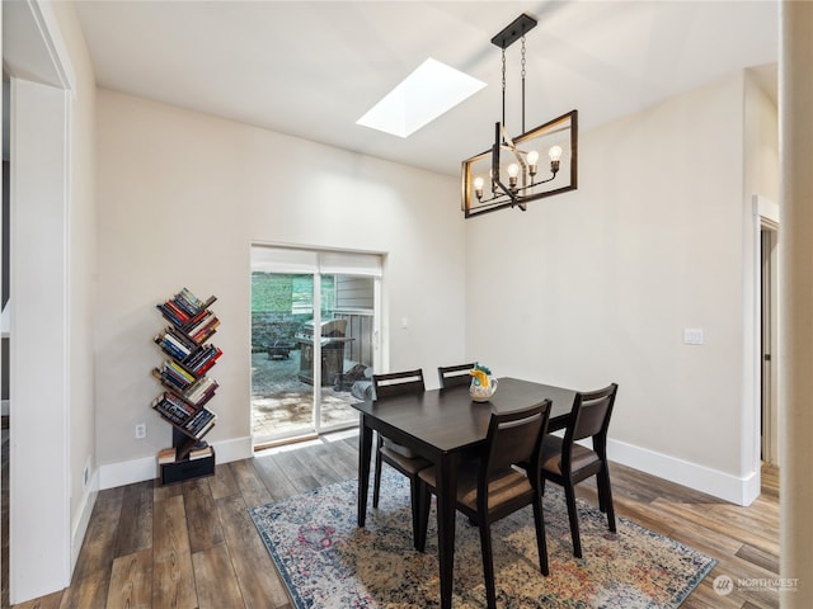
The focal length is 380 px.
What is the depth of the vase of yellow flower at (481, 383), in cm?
261.3
